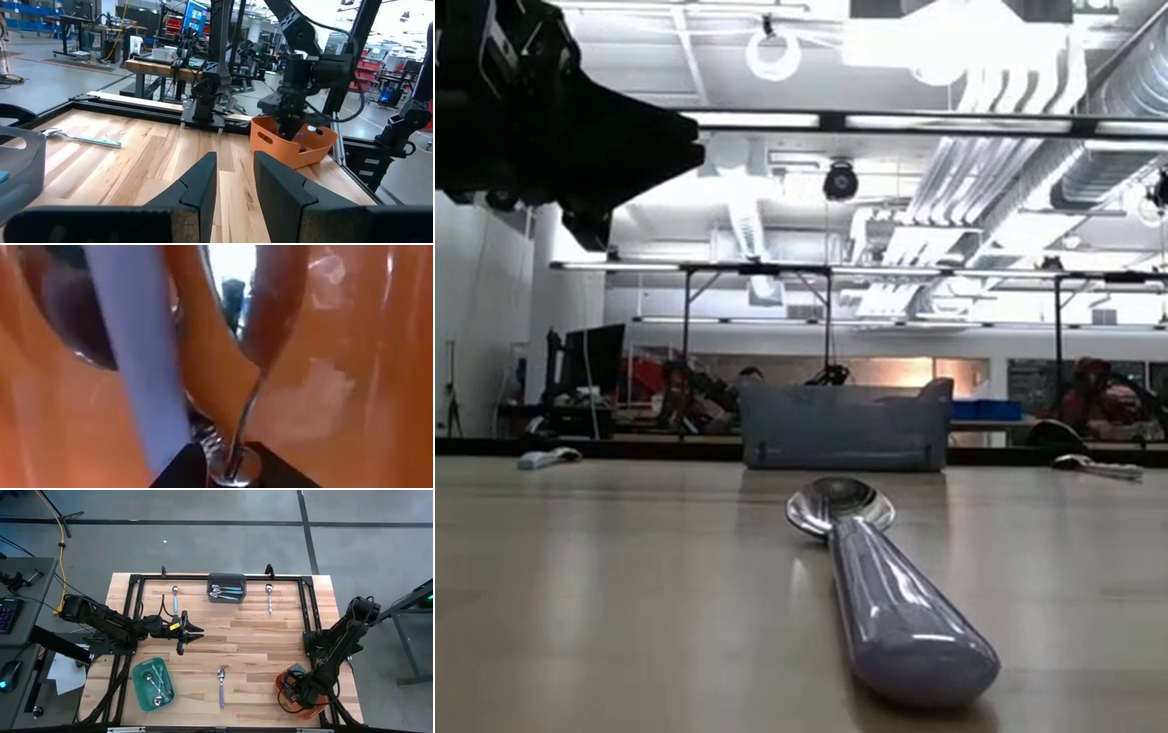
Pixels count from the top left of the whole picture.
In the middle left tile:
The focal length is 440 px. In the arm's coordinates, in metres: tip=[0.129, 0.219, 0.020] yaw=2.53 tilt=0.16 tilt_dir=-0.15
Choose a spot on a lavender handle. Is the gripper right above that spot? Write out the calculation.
Lavender handle: at (127, 321)
Spot straight below the gripper: (229, 408)
Error right in the picture: about -0.026 m
Error up in the picture: about 0.030 m
Picture right, in the arm's axes = (cos(yaw), sin(yaw)) = (cos(2.53), sin(2.53)) = (-0.819, 0.574)
Picture up, in the arm's axes = (-sin(yaw), cos(yaw)) = (-0.574, -0.819)
Move = error right * picture right + error up * picture up = -0.026 * (-0.819, 0.574) + 0.030 * (-0.574, -0.819) = (0.004, -0.039) m
Target = tip + move = (0.129, 0.219) + (0.004, -0.039) = (0.133, 0.180) m
Distance to move = sqrt(0.004^2 + (-0.039)^2) = 0.039 m
Lined up (within 0.02 m)? 0.039 >= 0.02, so no
